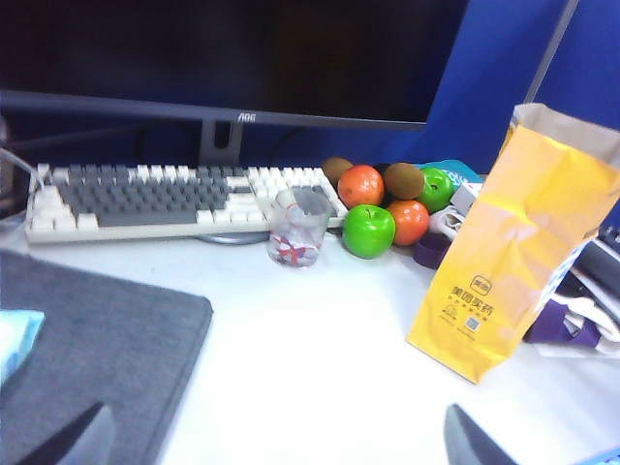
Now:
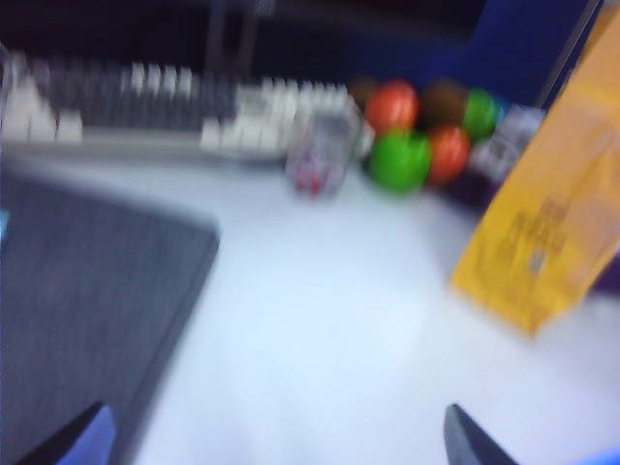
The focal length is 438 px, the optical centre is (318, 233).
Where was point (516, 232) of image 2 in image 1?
[454, 301]
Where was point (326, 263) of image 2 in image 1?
[303, 329]
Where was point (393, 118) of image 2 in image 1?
[361, 196]
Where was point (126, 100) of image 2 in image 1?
[134, 194]
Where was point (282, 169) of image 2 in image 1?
[267, 242]
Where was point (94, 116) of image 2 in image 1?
[108, 211]
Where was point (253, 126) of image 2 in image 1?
[241, 209]
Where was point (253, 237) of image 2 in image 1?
[241, 309]
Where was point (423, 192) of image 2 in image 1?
[392, 255]
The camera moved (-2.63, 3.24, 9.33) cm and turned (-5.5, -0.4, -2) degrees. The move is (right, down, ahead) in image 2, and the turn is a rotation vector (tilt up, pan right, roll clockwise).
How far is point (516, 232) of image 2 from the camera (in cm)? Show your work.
Same point in image 1: (454, 301)
Lens distortion: small
With the camera's turn undone = (454, 301) rotated by (5.5, 0.4, 2) degrees = (454, 263)
Parallax in x = 454 - 516 = -62 px
Pixels from centre = 454 - 318 = 136 px
Depth = (focal length * move right - pixels from centre * move ahead) / parallax = (438 * (-2.63) - 136 * 9.33) / (-62) = (-1151.94 - 1268.88) / (-62) = -2420.82 / (-62) = 39.0 cm
